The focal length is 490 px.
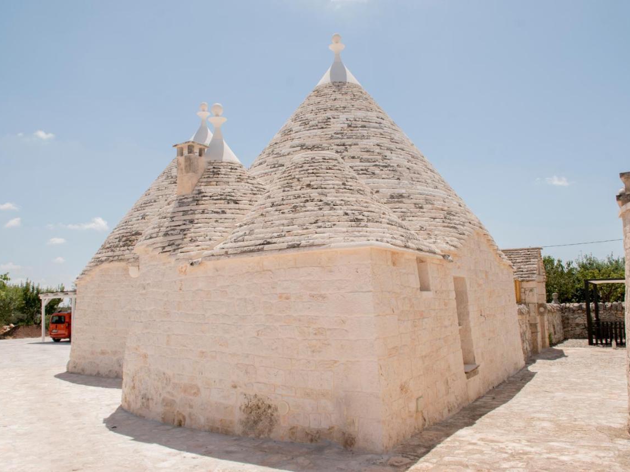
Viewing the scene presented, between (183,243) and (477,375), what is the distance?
5712 millimetres

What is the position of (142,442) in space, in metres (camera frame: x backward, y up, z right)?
(-6.42, -2.70, -2.25)

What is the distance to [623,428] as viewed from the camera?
20.5ft

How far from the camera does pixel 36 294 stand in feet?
110

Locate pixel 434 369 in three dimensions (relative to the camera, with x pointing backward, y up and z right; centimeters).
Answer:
(-705, -194, 174)

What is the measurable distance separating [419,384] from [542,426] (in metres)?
1.84

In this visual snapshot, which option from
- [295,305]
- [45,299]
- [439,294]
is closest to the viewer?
[295,305]

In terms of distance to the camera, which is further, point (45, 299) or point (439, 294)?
point (45, 299)

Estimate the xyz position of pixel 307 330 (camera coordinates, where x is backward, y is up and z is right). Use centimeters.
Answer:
(-595, -115, -9)

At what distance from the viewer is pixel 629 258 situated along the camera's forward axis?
6.01 m

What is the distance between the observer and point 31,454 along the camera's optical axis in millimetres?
6092

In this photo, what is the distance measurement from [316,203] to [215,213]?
7.08 feet

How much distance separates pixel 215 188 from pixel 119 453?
4.37 m

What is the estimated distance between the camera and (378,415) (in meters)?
5.43

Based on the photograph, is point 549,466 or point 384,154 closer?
point 549,466

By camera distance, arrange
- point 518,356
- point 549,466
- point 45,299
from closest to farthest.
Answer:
1. point 549,466
2. point 518,356
3. point 45,299

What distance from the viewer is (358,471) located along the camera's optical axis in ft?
16.1

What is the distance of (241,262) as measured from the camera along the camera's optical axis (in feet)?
21.8

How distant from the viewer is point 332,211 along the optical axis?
6489 mm

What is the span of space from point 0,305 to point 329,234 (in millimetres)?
30408

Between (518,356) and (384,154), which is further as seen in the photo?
(518,356)

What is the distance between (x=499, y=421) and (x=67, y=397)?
825 centimetres

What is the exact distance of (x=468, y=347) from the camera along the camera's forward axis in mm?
9056
